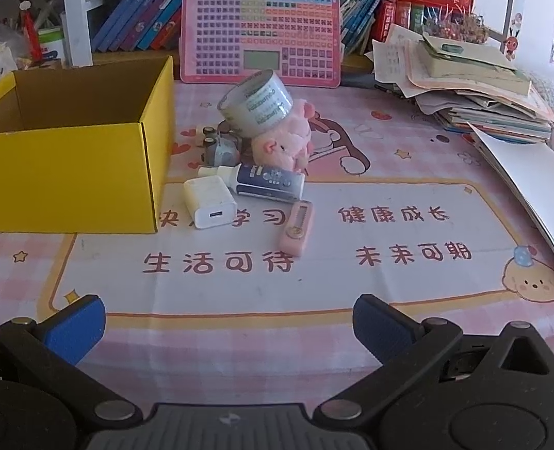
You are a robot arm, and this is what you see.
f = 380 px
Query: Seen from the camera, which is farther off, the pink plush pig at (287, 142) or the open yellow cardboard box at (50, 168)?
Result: the pink plush pig
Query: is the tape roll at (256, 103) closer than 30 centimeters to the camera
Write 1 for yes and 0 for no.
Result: 0
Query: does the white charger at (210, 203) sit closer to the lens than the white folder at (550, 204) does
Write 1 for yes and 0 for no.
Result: 1
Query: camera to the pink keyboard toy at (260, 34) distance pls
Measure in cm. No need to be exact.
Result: 69 centimeters
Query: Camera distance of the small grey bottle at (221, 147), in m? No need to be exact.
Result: 0.43 meters
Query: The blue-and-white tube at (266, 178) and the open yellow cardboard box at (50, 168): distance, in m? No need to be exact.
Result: 0.22 meters
